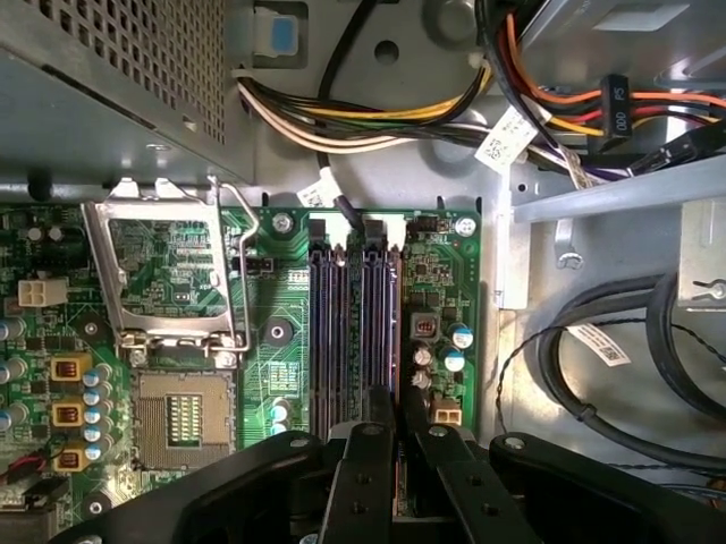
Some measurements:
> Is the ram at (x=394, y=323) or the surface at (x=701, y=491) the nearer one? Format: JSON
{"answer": "ram at (x=394, y=323)"}
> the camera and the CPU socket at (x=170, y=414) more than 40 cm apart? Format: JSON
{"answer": false}
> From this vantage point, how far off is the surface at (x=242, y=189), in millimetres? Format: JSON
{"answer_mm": 182}
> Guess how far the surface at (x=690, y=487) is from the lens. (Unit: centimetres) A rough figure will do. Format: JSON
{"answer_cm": 18}
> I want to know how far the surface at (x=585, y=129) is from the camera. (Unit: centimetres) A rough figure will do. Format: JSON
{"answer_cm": 15}
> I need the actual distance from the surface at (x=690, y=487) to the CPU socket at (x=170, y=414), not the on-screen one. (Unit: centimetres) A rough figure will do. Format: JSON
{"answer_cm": 22}
